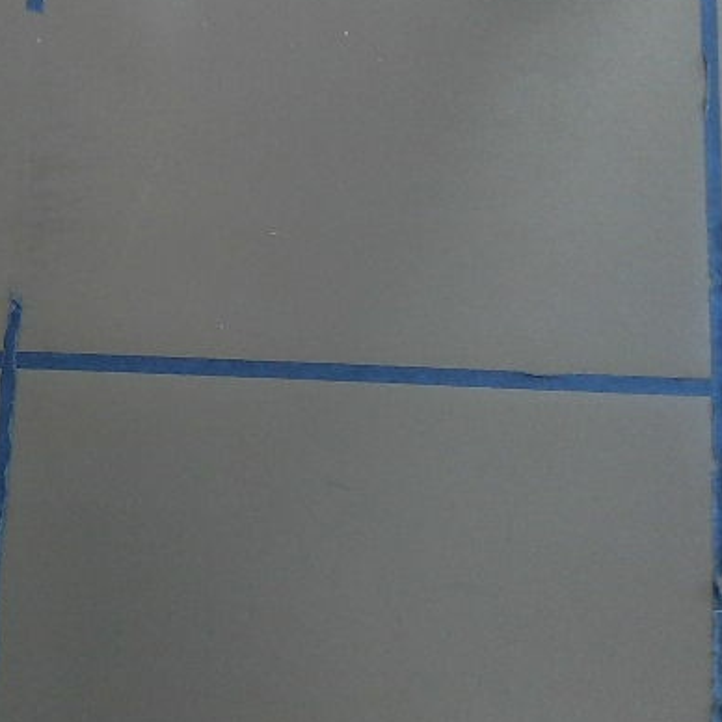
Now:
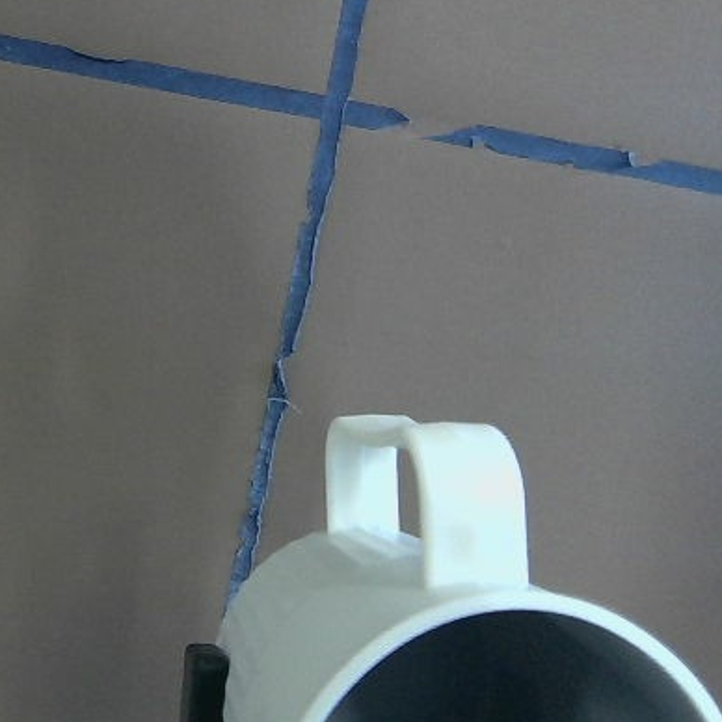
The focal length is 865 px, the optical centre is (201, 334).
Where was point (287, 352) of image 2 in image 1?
[721, 572]
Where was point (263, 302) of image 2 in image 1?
[696, 536]
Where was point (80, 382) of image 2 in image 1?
[570, 618]
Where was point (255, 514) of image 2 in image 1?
[721, 706]
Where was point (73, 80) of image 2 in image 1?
[529, 394]
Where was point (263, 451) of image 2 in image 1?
[717, 654]
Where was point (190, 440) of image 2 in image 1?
[661, 652]
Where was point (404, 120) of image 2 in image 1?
out of view
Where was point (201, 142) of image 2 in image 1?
[628, 425]
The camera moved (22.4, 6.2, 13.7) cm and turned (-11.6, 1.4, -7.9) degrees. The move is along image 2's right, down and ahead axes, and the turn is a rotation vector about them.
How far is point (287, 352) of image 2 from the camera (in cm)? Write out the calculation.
Same point in image 1: (721, 572)
Lens distortion: small
Without the rotation = (721, 572) rotated by (11.6, -1.4, 7.9) degrees = (648, 453)
Parallax in x = 648 - 287 = 361 px
Pixels from centre = 648 - 201 = 447 px
Depth = (focal length * move right - pixels from centre * move ahead) / parallax = (865 * 22.4 - 447 * 13.7) / 361 = (19376 - 6123.9) / 361 = 13252.1 / 361 = 36.7 cm
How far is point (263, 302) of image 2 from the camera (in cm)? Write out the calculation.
Same point in image 1: (696, 536)
Lens distortion: small
Without the rotation = (696, 536) rotated by (11.6, -1.4, 7.9) degrees = (634, 418)
Parallax in x = 634 - 263 = 371 px
Pixels from centre = 634 - 201 = 433 px
Depth = (focal length * move right - pixels from centre * move ahead) / parallax = (865 * 22.4 - 433 * 13.7) / 371 = (19376 - 5932.1) / 371 = 13443.9 / 371 = 36.2 cm
